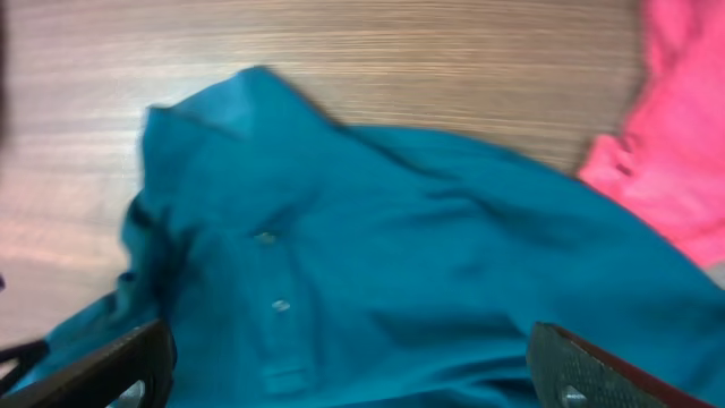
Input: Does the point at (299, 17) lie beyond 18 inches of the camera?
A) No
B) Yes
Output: A)
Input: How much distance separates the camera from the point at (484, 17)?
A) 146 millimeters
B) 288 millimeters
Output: B)
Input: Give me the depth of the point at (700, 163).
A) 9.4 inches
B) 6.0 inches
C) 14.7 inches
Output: A)
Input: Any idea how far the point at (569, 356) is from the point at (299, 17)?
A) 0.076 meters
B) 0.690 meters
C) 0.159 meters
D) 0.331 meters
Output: D)
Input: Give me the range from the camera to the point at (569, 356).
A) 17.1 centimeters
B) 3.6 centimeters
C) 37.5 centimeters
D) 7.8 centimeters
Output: D)
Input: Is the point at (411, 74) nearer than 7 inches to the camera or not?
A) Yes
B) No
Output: B)
